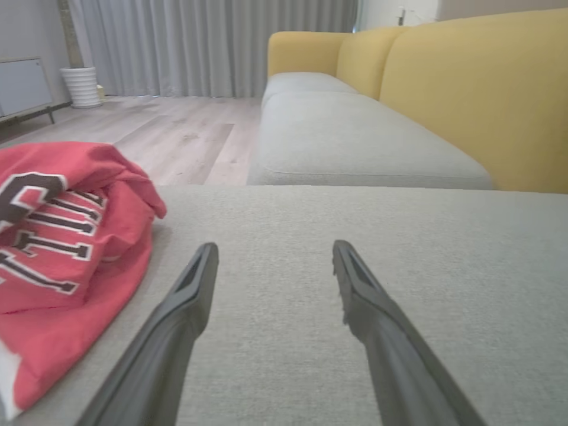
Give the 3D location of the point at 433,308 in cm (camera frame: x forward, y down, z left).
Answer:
(24.2, 8.1, -12.6)

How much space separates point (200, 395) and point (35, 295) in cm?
14.8

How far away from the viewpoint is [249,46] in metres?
3.395

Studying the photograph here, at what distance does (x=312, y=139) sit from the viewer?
29.29 inches

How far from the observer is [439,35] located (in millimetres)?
1040

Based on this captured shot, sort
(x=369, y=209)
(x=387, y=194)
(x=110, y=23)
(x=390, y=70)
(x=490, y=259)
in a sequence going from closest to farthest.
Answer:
1. (x=490, y=259)
2. (x=369, y=209)
3. (x=387, y=194)
4. (x=390, y=70)
5. (x=110, y=23)

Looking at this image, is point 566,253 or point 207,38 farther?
point 207,38

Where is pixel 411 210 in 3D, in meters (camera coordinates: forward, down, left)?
(0.391, -0.003, -0.170)

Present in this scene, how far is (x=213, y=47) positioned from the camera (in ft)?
11.049

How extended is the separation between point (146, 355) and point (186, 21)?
4000 millimetres

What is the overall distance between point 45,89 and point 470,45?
2.755 metres

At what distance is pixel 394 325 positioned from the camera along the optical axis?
70mm

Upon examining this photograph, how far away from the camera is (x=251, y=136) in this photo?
81.86 inches

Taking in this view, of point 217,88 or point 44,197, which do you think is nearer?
point 44,197

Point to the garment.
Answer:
[43, 255]

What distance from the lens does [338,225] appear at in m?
0.352

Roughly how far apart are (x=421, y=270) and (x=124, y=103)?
3590 millimetres

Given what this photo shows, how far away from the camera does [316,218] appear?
0.369 metres
